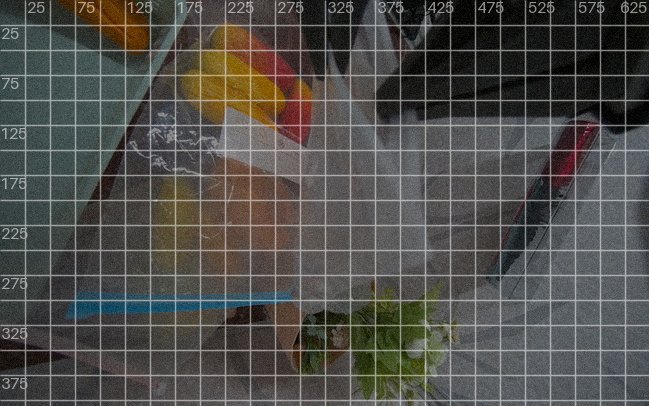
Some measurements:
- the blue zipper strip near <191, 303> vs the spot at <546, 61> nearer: The spot at <546, 61>
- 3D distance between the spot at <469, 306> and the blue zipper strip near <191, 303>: 24 inches
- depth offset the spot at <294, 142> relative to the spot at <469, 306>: -10 inches
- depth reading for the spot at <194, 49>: 10 inches
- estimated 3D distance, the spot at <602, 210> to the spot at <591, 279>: 5 inches
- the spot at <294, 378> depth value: 19 inches
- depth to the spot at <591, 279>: 18 inches
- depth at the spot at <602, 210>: 18 inches
